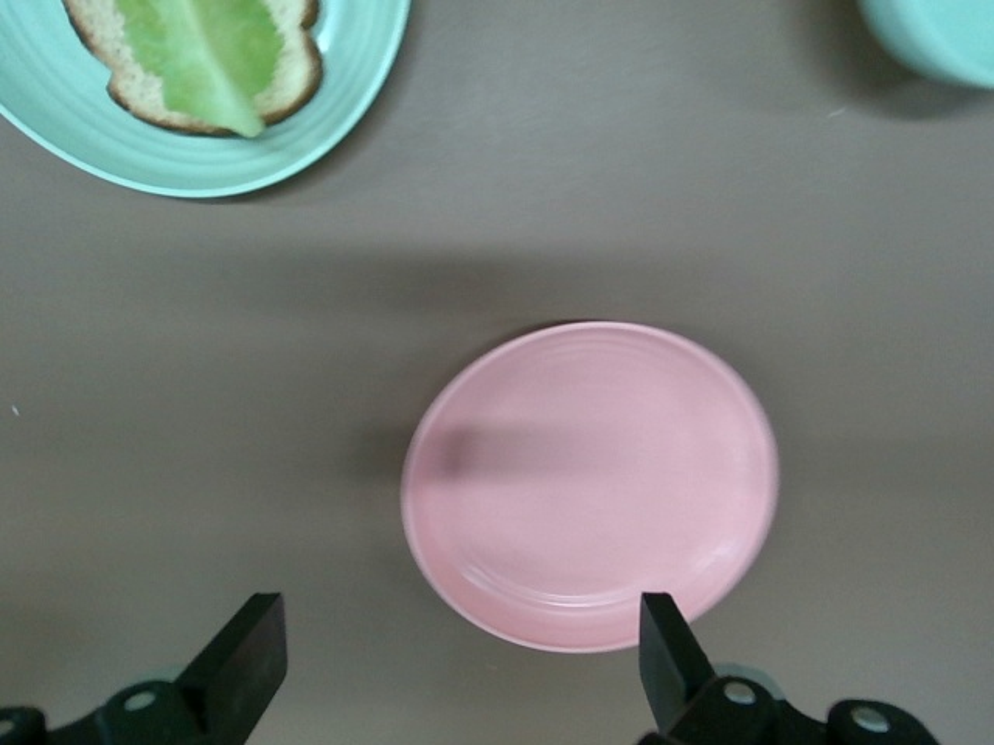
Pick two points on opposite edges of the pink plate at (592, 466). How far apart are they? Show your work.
Physical size ≈ 19.9 cm
Edges: (418, 561), (760, 409)
Size in the image = √((760 - 418)² + (561 - 409)²) = 374 px
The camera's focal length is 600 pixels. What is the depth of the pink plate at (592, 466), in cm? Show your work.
Depth = focal length × physical size / size in the image = 600 × 19.9 / 374 = 31.9 cm
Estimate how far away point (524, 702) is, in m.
0.396
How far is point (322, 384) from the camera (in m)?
0.321
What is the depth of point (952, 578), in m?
0.378
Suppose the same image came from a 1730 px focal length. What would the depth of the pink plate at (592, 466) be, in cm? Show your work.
Depth = focal length × physical size / size in the image = 1730 × 19.9 / 374 = 92.1 cm
